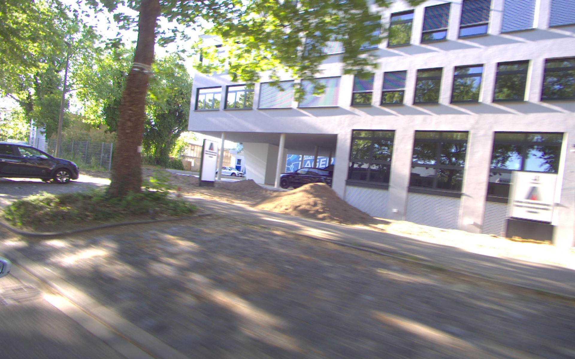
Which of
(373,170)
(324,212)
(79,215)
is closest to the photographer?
(79,215)

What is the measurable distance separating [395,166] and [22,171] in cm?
1700

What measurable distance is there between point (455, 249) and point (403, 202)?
9709 mm

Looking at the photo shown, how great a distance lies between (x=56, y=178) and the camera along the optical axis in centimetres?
1222

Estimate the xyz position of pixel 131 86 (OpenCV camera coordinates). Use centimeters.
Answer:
(-366, -226, 688)

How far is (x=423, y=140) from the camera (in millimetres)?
16074

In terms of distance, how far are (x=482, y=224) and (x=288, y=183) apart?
1186cm

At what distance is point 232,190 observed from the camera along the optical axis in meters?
17.2

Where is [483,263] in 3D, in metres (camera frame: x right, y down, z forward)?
(3.87, 1.46, 5.87)

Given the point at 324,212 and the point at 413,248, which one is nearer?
the point at 413,248

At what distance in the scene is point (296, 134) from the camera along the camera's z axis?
2012cm

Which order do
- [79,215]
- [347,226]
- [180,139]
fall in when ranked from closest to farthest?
[79,215] < [347,226] < [180,139]

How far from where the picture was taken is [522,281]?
16.0 ft

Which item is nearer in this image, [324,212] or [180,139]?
[324,212]

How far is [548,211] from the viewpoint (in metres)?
9.99

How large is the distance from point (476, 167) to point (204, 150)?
14.9 m

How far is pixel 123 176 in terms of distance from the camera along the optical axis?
699 cm

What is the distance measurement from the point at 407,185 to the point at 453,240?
8.03m

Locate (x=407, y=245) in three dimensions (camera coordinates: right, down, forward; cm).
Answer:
(276, 130, 687)

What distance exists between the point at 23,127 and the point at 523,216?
5443cm

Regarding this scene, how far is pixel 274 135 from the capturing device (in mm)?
21809

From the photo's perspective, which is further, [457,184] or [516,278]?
[457,184]

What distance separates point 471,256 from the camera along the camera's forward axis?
21.2 ft
